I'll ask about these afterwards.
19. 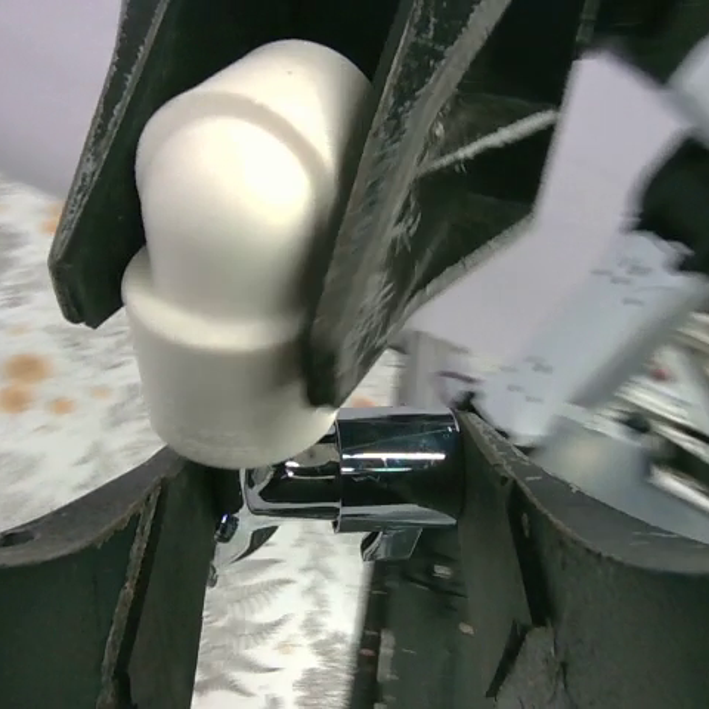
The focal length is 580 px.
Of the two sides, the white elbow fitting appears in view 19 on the left.
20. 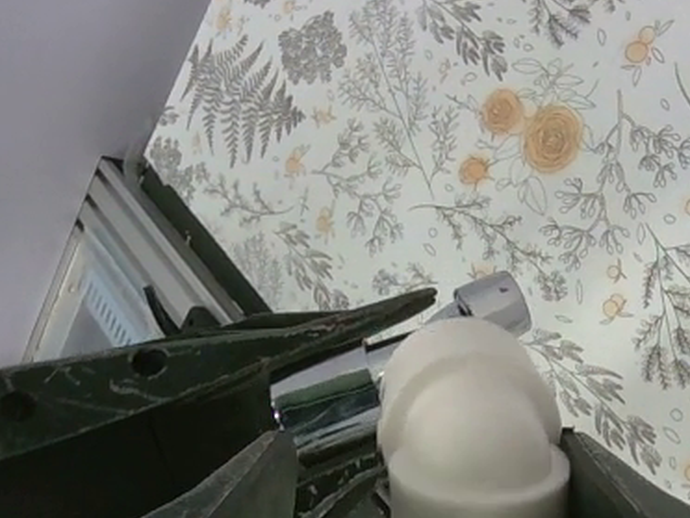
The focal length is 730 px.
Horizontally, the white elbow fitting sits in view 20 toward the right.
